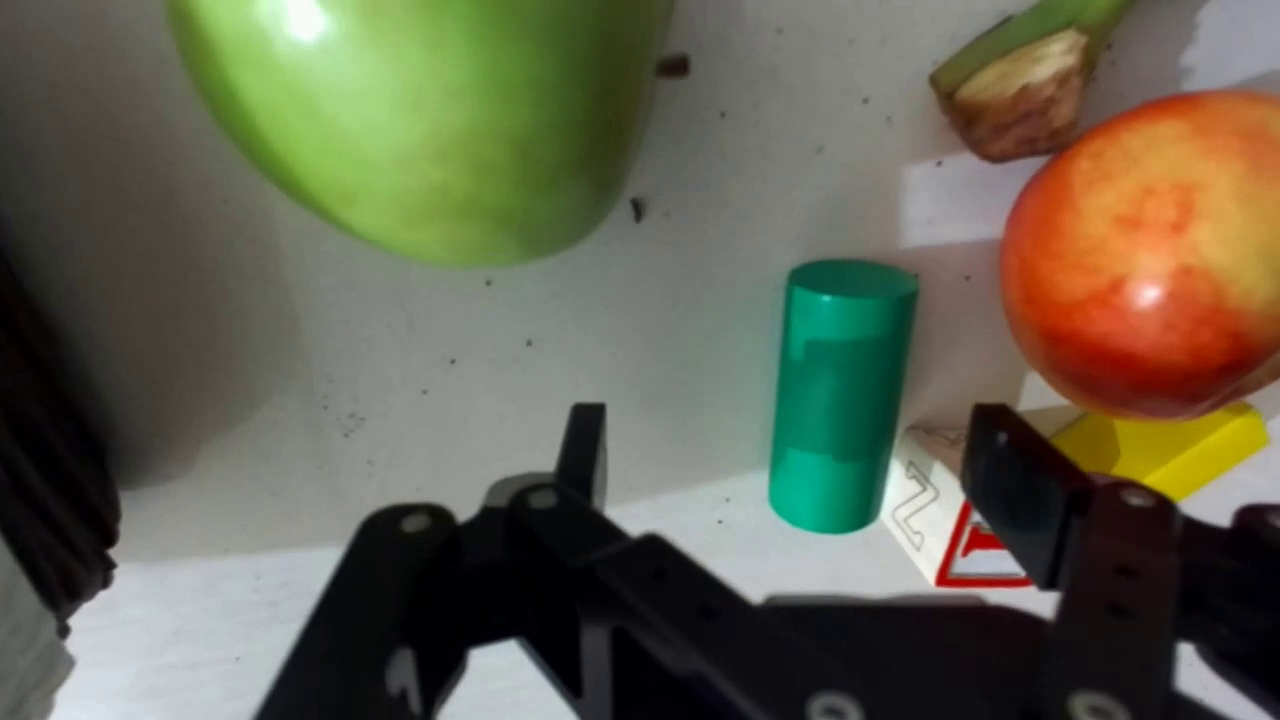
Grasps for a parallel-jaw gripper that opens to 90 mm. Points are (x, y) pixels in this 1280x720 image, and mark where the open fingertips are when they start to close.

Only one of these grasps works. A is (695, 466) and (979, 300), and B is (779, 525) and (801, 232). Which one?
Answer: B

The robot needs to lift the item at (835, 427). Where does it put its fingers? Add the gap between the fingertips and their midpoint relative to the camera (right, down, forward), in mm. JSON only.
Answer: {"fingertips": [[732, 393], [912, 383]], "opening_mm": 47, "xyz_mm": [44, 6, 184]}

